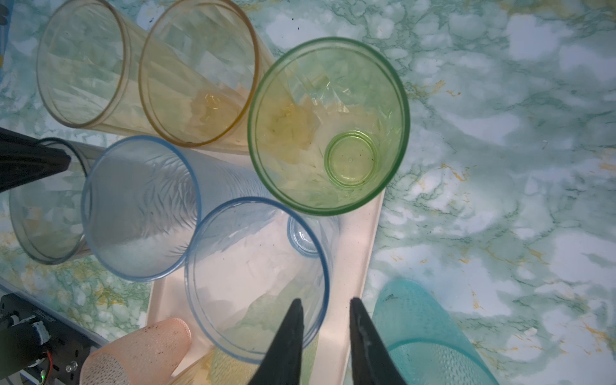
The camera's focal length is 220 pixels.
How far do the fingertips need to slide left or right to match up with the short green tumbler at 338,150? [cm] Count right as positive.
2.0
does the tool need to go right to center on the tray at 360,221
yes
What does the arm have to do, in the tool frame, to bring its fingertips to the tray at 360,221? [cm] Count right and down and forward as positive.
4.4, 5.2, 14.0
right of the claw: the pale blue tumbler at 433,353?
yes
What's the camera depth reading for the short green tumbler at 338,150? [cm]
24.5
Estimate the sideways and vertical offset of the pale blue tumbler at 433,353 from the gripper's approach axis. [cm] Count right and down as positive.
6.4, 4.6
